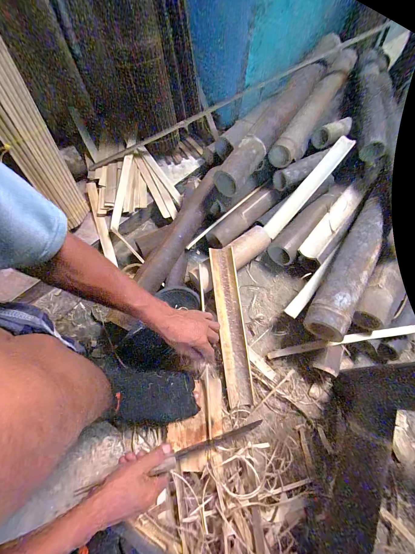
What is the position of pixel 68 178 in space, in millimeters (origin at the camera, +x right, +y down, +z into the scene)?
(-336, -239, 566)

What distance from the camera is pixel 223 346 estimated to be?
53.5 centimetres

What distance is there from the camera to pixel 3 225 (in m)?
0.223

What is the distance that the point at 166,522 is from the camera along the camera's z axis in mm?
438

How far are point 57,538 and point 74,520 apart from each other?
22mm

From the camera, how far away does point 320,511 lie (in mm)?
443

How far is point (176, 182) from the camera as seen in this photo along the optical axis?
714 mm

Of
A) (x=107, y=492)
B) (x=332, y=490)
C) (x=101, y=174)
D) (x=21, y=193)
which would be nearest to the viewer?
(x=21, y=193)

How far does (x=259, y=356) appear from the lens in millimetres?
574

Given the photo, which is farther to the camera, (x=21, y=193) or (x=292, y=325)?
(x=292, y=325)

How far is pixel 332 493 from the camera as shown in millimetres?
449

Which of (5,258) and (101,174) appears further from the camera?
(101,174)

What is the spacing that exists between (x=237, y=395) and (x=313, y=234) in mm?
458

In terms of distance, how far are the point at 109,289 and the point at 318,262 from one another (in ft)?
1.671

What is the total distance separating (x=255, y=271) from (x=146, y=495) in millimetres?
520

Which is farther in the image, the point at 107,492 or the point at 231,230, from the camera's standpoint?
the point at 231,230

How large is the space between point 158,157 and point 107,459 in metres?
0.767

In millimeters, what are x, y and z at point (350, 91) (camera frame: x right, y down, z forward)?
(443, -576, 725)

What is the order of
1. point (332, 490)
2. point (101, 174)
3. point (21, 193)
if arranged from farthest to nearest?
point (101, 174), point (332, 490), point (21, 193)

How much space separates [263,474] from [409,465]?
0.309 m

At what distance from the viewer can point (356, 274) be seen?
0.516 metres

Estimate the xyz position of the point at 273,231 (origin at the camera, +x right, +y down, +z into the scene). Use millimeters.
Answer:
(181, -126, 644)

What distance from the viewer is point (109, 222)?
2.125ft
